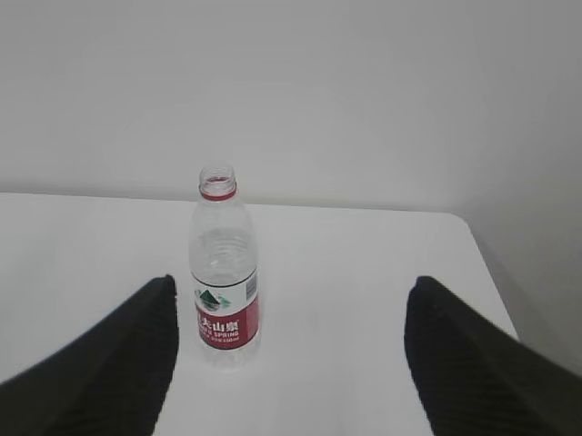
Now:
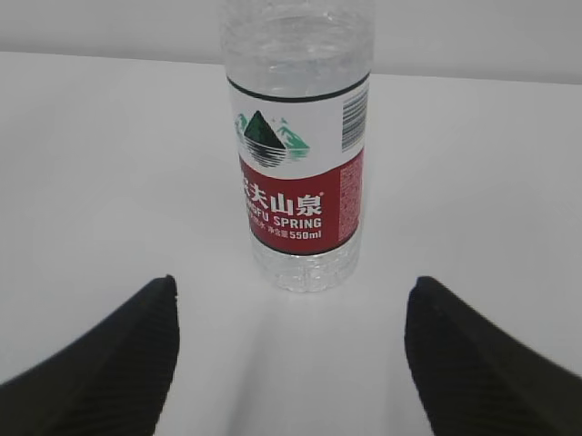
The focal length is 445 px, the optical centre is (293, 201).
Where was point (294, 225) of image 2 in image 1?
[225, 336]
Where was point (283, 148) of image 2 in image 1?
[219, 304]
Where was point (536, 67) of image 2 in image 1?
[365, 201]
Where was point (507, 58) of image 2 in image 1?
[348, 196]
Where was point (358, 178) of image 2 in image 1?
[256, 307]
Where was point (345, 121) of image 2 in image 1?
[247, 289]
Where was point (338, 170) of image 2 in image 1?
[245, 309]
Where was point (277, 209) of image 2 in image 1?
[216, 329]
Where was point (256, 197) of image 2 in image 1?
[205, 323]
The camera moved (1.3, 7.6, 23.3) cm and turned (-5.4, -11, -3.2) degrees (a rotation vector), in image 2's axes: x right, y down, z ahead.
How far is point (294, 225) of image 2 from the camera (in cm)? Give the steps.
Match in image 1: (225, 336)
Lens distortion: small
Corrected for the turn = (225, 336) rotated by (5.4, 11, 3.2) degrees = (306, 288)
Parallax in y = 288 - 225 = 63 px
Pixels from centre = 288 - 201 = 87 px
Depth = (focal length × move down - pixels from centre × move ahead) / parallax = (445 × 7.6 - 87 × 23.3) / 63 = (3382 - 2027.1) / 63 = 1354.9 / 63 = 21.5 cm
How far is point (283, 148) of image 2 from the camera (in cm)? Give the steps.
Match in image 1: (219, 304)
Lens distortion: small
Corrected for the turn = (219, 304) rotated by (5.4, 11, 3.2) degrees = (301, 258)
Parallax in y = 258 - 148 = 110 px
Pixels from centre = 258 - 201 = 57 px
Depth = (focal length × move down - pixels from centre × move ahead) / parallax = (445 × 7.6 - 57 × 23.3) / 110 = (3382 - 1328.1) / 110 = 2053.9 / 110 = 18.7 cm
